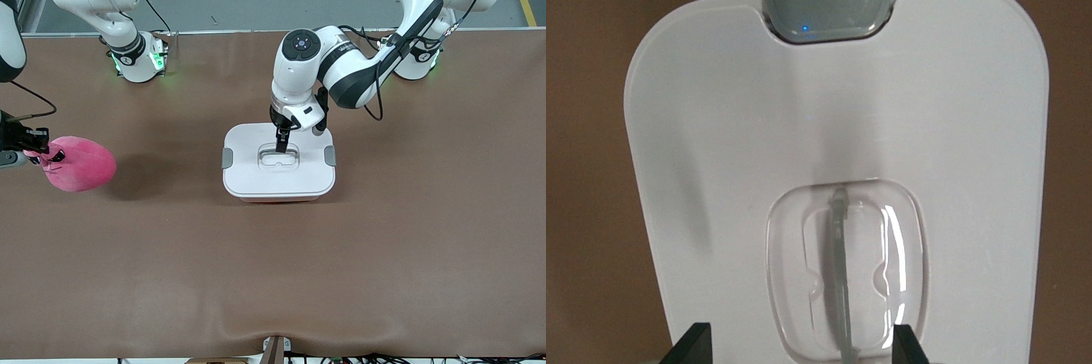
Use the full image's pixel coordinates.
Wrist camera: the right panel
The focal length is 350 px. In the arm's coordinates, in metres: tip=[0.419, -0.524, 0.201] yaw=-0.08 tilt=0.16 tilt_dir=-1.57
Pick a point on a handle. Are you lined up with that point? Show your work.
Handle: pixel (842, 291)
Going straight down, the gripper lands at: (805, 293)
Offset right in the image ~ 0.022 m
Offset up in the image ~ 0.002 m
Image right, in the arm's axes = (cos(yaw), sin(yaw)) = (cos(-0.08), sin(-0.08)) = (0.997, -0.080)
Image up, in the arm's axes = (-sin(yaw), cos(yaw)) = (0.080, 0.997)
Move = offset right * image right + offset up * image up = 0.022 * (0.997, -0.080) + 0.002 * (0.080, 0.997) = (0.022, 0.000) m
New position = tip + move = (0.419, -0.524) + (0.022, 0.000) = (0.441, -0.524) m
Distance to move = sqrt(0.022**2 + 0.000**2) = 0.022 m
Lined up (within 0.02 m)? 0.022 >= 0.02, so no
